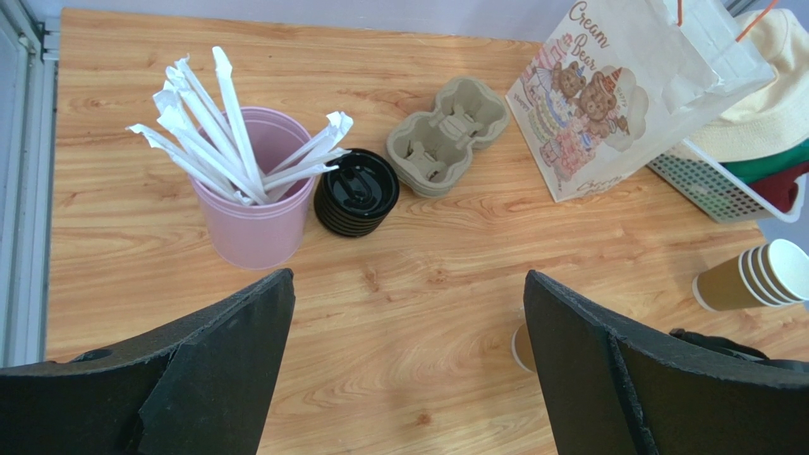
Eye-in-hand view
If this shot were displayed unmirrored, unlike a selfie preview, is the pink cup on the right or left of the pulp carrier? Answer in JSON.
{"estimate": "left"}
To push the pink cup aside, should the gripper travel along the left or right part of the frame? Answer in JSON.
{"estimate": "left"}
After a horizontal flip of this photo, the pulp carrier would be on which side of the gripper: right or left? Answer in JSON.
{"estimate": "left"}
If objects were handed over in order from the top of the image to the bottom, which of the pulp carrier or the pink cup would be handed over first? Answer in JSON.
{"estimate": "the pulp carrier"}
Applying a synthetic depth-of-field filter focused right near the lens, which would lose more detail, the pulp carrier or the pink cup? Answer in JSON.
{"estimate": "the pulp carrier"}
